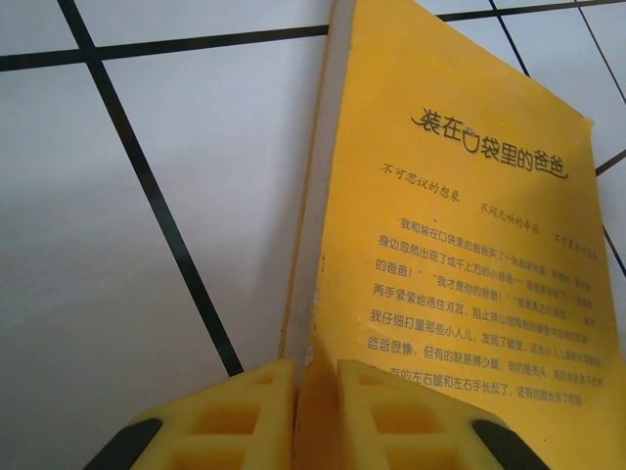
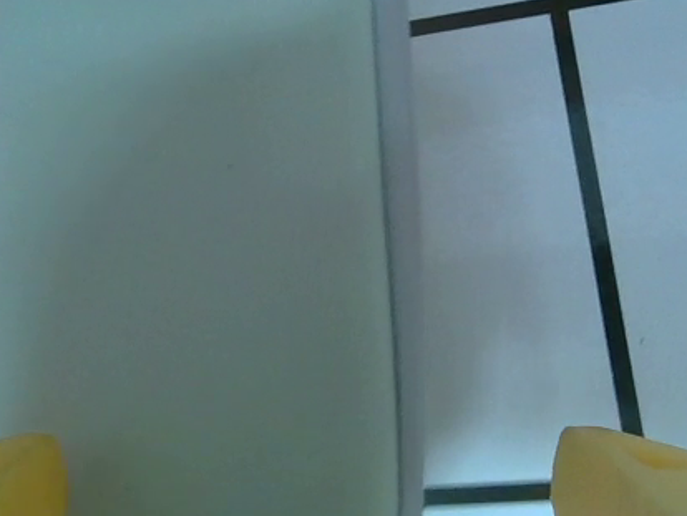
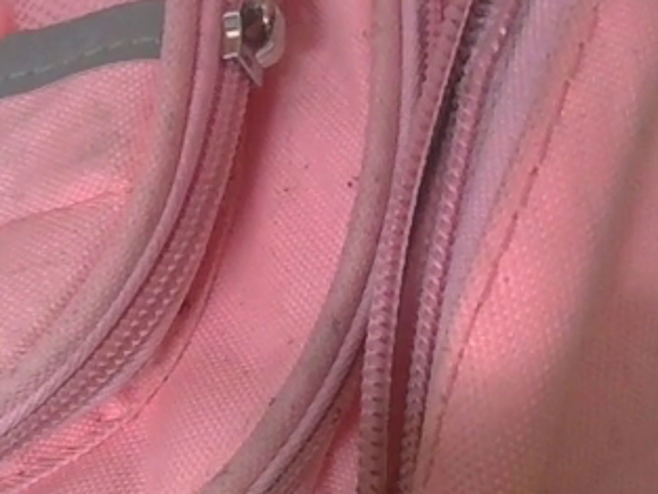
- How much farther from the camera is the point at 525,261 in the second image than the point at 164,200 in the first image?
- 0.038 meters
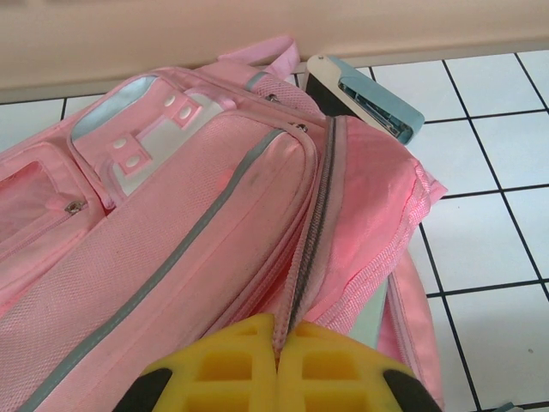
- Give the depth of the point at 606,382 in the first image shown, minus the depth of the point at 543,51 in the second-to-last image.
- 0.058 meters
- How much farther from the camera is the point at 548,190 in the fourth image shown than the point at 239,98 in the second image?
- 0.264 meters
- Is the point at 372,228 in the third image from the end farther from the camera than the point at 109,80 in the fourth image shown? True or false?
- False
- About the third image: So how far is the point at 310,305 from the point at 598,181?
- 0.042 meters
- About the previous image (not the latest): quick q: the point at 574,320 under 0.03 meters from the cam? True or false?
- False
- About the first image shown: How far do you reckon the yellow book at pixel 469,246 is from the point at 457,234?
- 0.006 meters
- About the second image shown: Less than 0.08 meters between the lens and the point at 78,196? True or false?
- False
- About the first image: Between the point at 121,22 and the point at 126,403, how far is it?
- 0.100 meters
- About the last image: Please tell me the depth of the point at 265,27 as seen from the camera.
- 0.423 meters
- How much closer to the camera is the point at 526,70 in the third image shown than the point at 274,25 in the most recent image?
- 0.338 meters
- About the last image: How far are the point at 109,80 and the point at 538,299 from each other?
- 0.558 meters
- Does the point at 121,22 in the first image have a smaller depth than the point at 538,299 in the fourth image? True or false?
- True
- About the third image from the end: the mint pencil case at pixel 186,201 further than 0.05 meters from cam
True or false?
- True
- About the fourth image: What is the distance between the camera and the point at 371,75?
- 0.445 meters
